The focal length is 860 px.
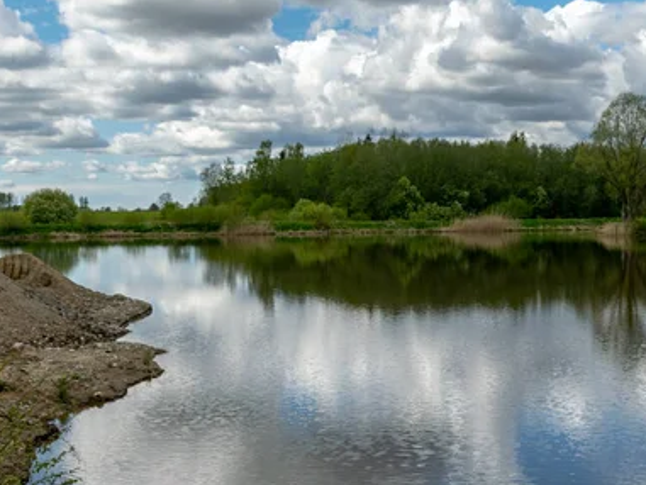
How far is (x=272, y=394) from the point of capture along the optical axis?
20004 millimetres

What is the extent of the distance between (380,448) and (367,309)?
19450mm

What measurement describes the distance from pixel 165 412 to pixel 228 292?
25260 millimetres

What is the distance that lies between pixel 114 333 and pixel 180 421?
12791 mm

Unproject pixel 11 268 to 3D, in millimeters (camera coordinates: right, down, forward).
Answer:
(-12781, 1109, 36529)

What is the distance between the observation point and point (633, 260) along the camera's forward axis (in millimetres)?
59884

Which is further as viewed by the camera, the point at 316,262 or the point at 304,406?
the point at 316,262

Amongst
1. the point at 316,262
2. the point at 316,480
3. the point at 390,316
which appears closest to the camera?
the point at 316,480

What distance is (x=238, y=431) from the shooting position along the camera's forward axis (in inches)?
659

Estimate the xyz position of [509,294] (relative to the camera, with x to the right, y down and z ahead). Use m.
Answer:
(8.52, 2.37, 38.76)

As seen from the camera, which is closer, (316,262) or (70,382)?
(70,382)

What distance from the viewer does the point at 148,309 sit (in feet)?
122

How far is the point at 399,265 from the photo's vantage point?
57754 mm

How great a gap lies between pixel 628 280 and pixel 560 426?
99.5 ft

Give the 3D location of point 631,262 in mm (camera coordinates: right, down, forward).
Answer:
(21362, 1341, 58154)

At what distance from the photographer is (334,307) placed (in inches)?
1395

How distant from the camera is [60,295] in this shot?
3566 cm

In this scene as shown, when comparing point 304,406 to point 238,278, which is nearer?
point 304,406

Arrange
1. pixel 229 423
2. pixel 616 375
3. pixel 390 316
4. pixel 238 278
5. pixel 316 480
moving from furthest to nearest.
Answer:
1. pixel 238 278
2. pixel 390 316
3. pixel 616 375
4. pixel 229 423
5. pixel 316 480

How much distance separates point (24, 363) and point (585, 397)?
530 inches

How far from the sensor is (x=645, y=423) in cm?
1624

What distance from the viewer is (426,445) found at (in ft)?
50.0

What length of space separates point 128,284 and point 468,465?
1492 inches
